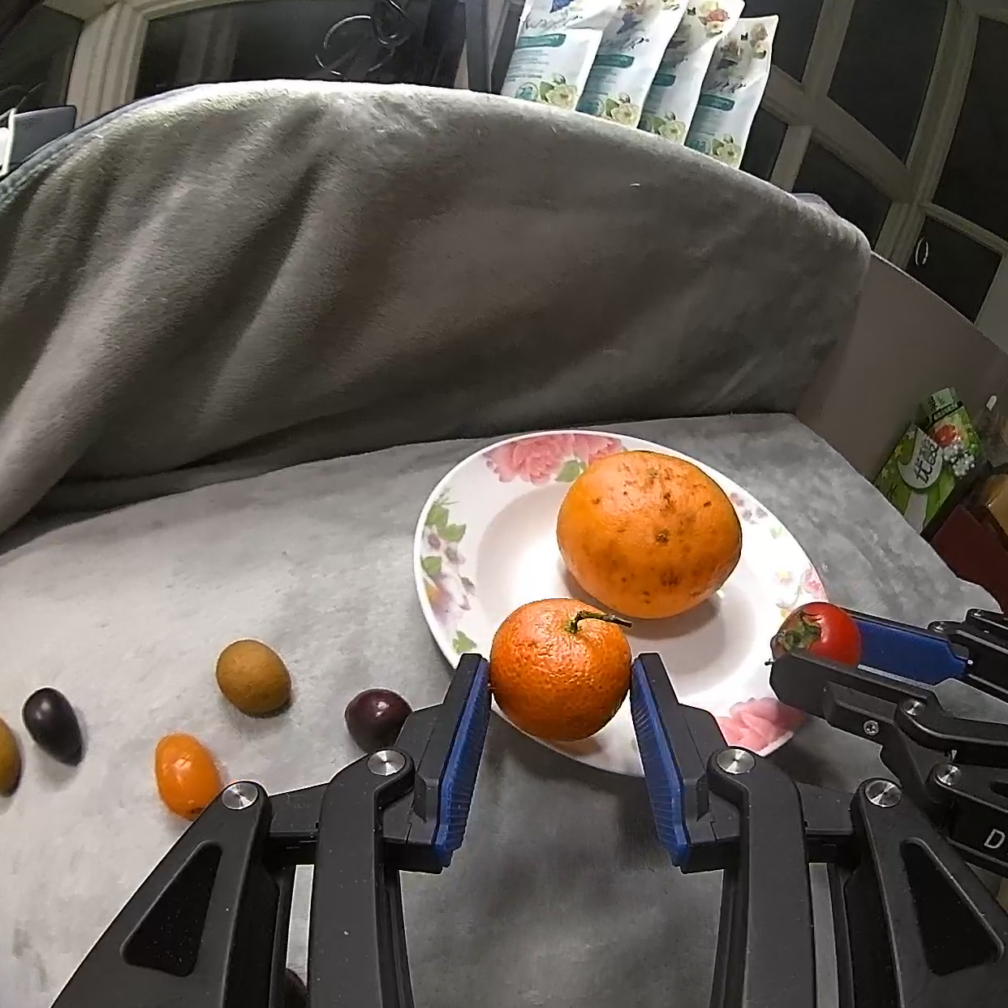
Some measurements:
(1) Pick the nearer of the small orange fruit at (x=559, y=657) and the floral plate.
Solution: small orange fruit
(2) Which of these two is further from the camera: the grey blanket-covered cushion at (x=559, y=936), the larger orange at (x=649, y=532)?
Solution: larger orange
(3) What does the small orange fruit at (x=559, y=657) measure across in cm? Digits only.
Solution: 3.3
